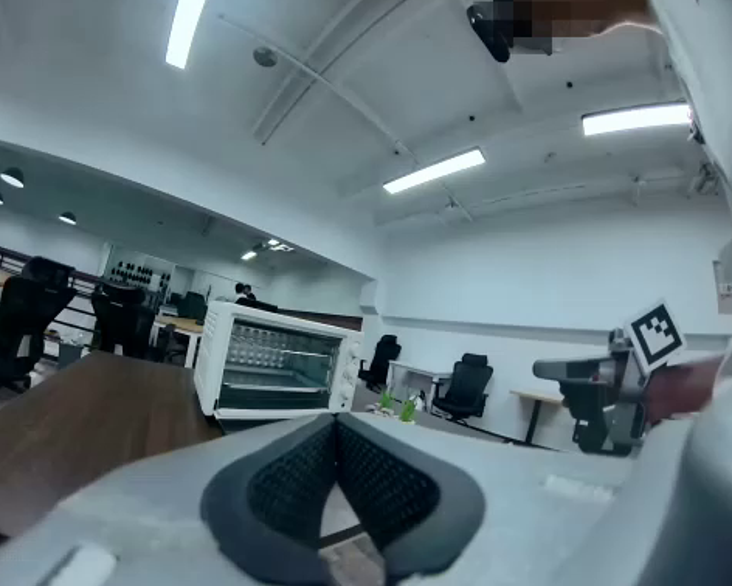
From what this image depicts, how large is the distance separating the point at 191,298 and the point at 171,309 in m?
0.905

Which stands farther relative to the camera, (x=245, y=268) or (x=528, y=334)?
(x=245, y=268)

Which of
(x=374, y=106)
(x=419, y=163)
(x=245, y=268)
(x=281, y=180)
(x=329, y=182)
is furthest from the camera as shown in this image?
(x=245, y=268)

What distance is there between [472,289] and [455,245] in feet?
2.383

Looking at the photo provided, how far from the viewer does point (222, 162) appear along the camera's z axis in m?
2.353

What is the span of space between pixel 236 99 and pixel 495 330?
437.2cm

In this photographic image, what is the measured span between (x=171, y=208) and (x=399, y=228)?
4256 mm

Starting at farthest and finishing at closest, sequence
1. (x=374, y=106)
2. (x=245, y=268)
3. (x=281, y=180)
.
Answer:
(x=245, y=268), (x=281, y=180), (x=374, y=106)

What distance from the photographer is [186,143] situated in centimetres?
200.3

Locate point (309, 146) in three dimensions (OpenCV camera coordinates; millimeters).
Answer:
(-730, -2062, 2871)

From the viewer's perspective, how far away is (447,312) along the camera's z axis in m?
3.323

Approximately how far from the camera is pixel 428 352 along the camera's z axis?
3423 mm

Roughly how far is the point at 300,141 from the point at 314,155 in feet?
1.049

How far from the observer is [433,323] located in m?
3.494

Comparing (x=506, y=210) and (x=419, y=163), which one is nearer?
(x=419, y=163)

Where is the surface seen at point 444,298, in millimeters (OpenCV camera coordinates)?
(1139, 80, 3404)

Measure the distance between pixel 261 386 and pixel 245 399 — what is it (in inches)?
2.94

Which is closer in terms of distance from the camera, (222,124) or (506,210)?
(222,124)

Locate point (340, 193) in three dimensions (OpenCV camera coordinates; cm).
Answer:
(-39.0, -166.4, 368.0)

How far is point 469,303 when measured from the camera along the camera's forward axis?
316.0cm

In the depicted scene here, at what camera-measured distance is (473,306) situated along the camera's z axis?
311.3cm

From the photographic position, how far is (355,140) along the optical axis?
106.27 inches

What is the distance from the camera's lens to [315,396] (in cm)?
65.3
